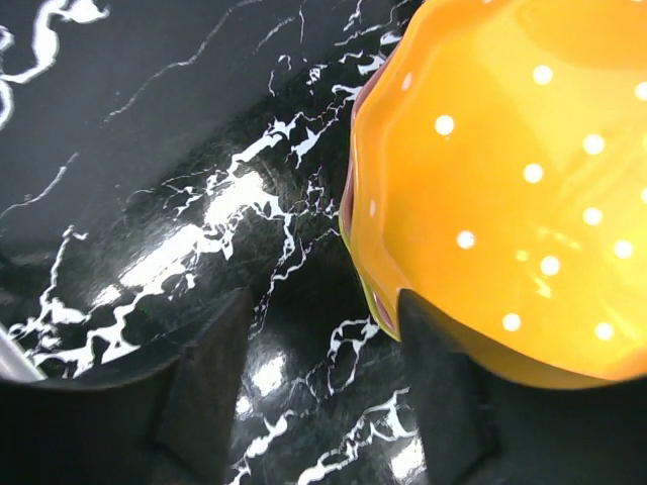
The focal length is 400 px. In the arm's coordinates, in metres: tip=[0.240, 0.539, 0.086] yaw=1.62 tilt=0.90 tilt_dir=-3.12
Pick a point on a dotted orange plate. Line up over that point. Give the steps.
Dotted orange plate: pixel (505, 182)
Where the gripper would land: (321, 286)
Error right in the image ≈ 0.080 m
Error up in the image ≈ 0.047 m
Image right, in the arm's axes = (cos(yaw), sin(yaw)) = (cos(1.62), sin(1.62)) = (-0.049, 0.999)
Image up, in the arm's axes = (-sin(yaw), cos(yaw)) = (-0.999, -0.049)
Move = error right · image right + error up · image up = 0.080 · (-0.049, 0.999) + 0.047 · (-0.999, -0.049) = (-0.051, 0.078) m
New position = tip + move = (0.240, 0.539) + (-0.051, 0.078) = (0.189, 0.617) m
Length of the move = √((-0.051)² + 0.078²) = 0.093 m
Lined up to begin with (within 0.02 m)? 0.093 ≥ 0.02, so no
